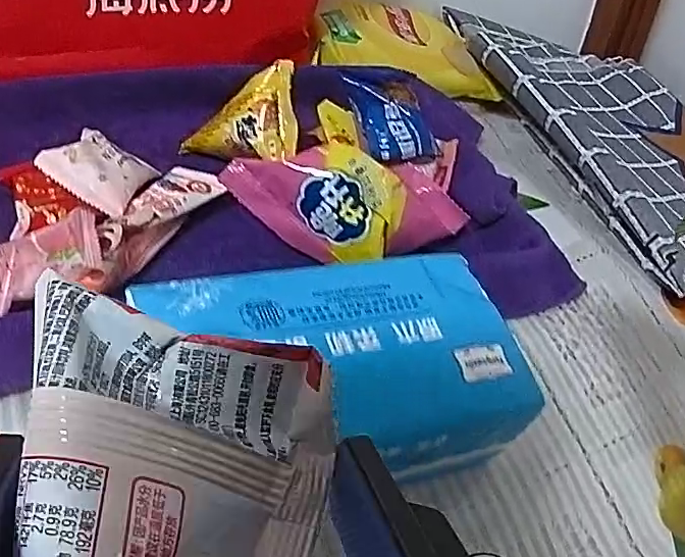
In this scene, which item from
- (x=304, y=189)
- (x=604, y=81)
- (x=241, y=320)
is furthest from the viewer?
(x=604, y=81)

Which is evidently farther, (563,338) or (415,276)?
(563,338)

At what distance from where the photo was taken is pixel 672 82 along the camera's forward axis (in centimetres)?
66.4

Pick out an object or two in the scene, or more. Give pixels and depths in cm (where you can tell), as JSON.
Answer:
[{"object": "silver-grey snack packet", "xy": [168, 478], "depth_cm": 9.0}, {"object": "purple towel", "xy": [18, 344]}, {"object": "blue tissue pack", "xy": [398, 354], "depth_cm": 23.8}]

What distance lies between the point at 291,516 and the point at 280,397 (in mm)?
20

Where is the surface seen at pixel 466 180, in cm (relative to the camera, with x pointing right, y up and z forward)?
(8.2, 6.2, 39.7)

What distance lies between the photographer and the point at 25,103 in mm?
358

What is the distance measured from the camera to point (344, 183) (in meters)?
0.310

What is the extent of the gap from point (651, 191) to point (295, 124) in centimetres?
31.8

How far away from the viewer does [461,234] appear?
1.259ft

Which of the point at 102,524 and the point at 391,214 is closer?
the point at 102,524

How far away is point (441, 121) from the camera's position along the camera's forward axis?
1.477ft

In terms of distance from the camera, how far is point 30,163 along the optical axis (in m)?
0.333

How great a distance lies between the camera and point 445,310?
26.1 centimetres

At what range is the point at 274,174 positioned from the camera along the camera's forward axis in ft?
1.024

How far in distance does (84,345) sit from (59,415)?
14 millimetres

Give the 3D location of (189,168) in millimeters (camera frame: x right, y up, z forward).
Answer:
(-93, 68, 375)

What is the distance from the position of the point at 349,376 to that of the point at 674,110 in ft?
1.882
